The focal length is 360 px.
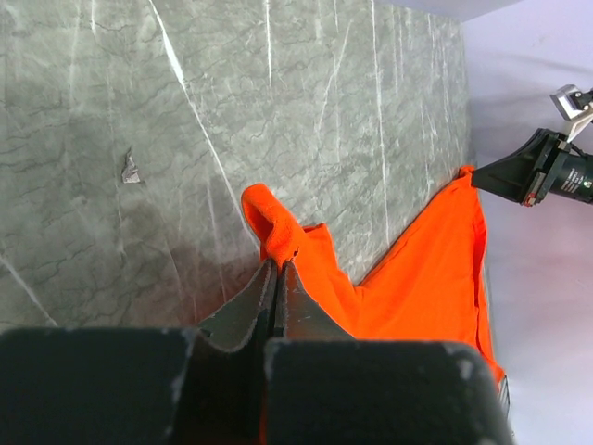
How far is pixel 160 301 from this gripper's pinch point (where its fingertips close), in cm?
5.8

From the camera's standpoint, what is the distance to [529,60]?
21.99 inches

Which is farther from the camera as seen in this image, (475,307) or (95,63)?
(475,307)

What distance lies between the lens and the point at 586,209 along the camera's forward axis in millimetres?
578

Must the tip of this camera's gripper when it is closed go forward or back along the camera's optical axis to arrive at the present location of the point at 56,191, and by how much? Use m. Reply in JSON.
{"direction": "back", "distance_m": 0.018}

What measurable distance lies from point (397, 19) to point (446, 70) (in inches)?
6.45

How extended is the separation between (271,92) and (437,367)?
212 mm

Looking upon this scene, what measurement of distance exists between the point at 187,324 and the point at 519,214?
64.9 cm

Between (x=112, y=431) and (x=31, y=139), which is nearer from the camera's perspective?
(x=112, y=431)

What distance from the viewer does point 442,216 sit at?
1.456 feet

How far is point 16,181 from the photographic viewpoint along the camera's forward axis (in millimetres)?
122

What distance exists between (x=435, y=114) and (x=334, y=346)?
48.0cm

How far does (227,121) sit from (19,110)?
0.093 meters

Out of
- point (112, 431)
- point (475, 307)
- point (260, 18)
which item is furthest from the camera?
point (475, 307)

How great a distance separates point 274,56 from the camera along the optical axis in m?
0.223

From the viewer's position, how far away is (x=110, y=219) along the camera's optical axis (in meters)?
0.146

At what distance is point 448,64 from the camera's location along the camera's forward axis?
0.509 m

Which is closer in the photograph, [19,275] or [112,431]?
[112,431]

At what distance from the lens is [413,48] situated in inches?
15.95

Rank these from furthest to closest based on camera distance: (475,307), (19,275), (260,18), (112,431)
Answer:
1. (475,307)
2. (260,18)
3. (19,275)
4. (112,431)

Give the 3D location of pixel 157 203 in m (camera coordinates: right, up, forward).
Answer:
(-0.062, 0.010, 0.162)

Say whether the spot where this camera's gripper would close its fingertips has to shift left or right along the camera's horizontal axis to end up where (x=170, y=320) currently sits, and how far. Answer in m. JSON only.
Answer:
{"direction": "left", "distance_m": 0.051}

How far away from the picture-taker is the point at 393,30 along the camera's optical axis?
1.191 ft

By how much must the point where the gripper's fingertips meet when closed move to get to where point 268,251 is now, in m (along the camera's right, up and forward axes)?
(-0.005, 0.007, -0.003)

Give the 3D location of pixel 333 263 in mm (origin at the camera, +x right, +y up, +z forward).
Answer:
(26, -26, 248)

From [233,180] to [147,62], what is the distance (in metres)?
0.068

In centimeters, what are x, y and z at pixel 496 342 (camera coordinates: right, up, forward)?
(42.2, -24.7, 75.5)
